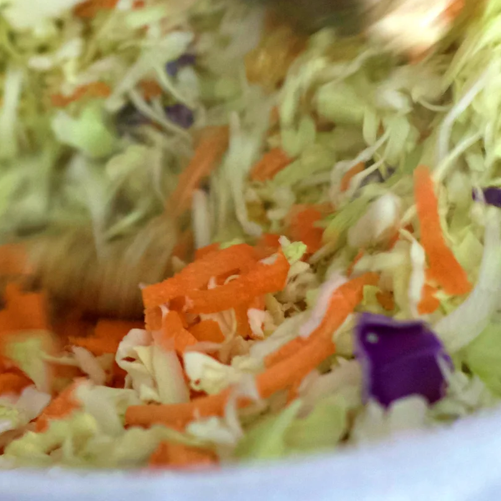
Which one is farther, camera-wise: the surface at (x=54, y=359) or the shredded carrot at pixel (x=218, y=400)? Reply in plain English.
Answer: Between the surface at (x=54, y=359) and the shredded carrot at pixel (x=218, y=400), the greater distance from the camera belongs to the surface at (x=54, y=359).
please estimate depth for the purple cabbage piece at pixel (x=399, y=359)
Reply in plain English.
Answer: The range from the camera to the purple cabbage piece at pixel (x=399, y=359) is 19.7 centimeters.
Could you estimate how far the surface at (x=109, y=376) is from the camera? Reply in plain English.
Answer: The camera sees the surface at (x=109, y=376) at a depth of 23.9 centimeters.
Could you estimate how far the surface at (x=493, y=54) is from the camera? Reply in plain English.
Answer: In this image, the depth of the surface at (x=493, y=54) is roughly 24.9 centimeters.
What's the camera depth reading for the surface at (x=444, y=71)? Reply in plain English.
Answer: From the look of it, the surface at (x=444, y=71) is 26.2 centimeters from the camera.
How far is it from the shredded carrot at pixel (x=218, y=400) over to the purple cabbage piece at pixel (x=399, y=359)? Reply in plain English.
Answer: The direct distance between the shredded carrot at pixel (x=218, y=400) and the purple cabbage piece at pixel (x=399, y=359) works out to 3.8 centimeters.
